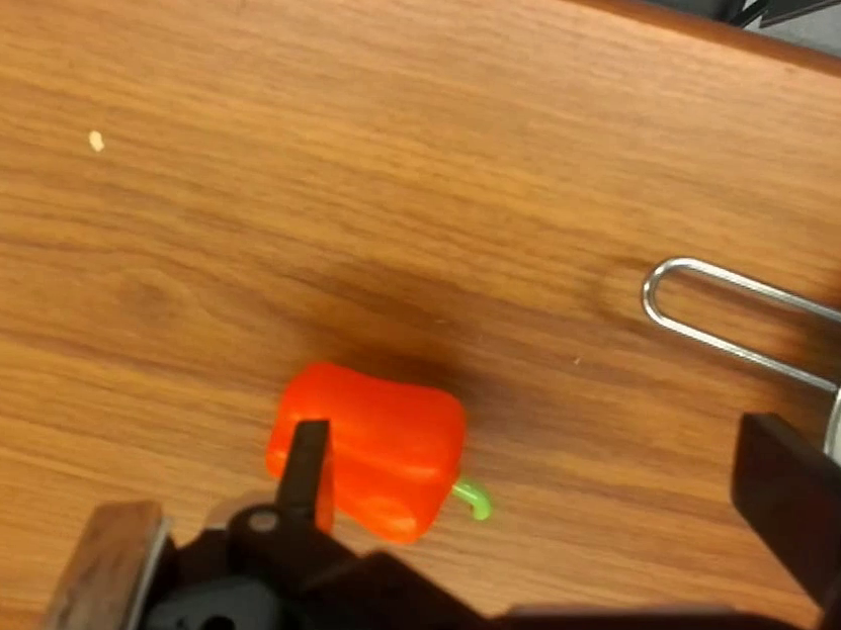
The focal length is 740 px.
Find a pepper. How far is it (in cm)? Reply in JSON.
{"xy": [397, 421], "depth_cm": 21.4}
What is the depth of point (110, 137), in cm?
22.7
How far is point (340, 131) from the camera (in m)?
0.223
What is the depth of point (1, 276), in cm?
24.3
